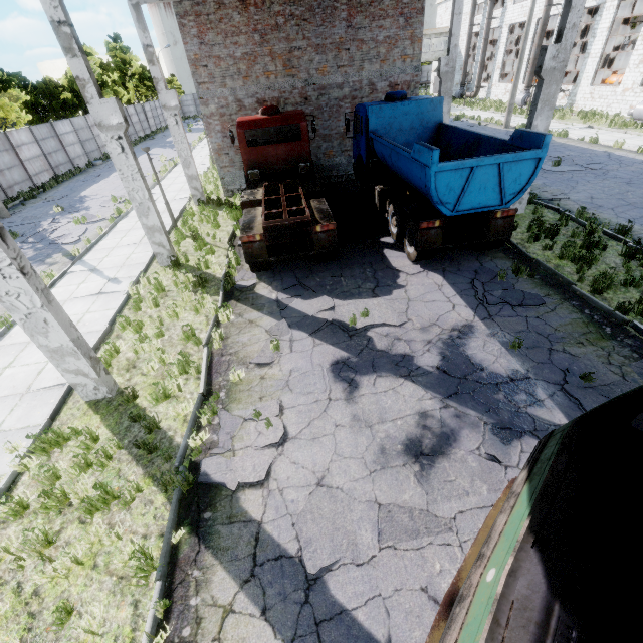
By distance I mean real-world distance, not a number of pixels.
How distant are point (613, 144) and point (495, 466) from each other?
73.6ft

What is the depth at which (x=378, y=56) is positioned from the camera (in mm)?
14867

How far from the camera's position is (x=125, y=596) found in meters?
4.01

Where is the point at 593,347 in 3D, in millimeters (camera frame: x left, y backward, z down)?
(-5501, -6508, 519)

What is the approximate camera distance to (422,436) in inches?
209

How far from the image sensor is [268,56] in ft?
47.1

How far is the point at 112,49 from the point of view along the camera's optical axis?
45.9 metres

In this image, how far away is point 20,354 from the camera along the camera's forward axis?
814 centimetres

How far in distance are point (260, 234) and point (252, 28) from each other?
11083mm

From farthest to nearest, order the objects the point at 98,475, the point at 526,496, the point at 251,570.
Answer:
the point at 98,475 > the point at 251,570 > the point at 526,496

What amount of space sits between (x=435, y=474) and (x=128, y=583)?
435cm

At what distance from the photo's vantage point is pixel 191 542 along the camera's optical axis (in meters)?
4.41

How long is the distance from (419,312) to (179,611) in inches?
270

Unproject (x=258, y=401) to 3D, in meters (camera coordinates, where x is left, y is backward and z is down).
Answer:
(1.22, -6.23, 1.55)

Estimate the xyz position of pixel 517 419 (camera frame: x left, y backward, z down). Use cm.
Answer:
(-330, -540, 165)

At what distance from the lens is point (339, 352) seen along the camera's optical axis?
23.3ft

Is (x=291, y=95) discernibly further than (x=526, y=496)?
Yes

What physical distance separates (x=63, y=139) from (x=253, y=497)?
3544 centimetres

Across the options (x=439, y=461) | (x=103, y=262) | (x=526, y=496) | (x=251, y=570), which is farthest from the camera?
(x=103, y=262)

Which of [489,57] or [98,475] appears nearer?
[98,475]

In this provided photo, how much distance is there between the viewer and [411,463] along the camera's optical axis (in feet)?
16.1

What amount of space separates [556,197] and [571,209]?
1.29 metres

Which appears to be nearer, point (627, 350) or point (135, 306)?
point (627, 350)
